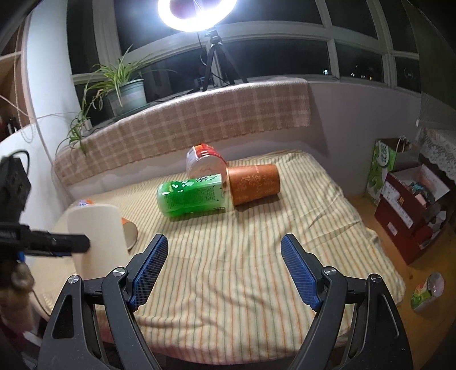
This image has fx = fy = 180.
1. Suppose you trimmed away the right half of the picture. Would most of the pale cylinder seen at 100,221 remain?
Yes
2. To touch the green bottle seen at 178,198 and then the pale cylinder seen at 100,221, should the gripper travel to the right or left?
Left
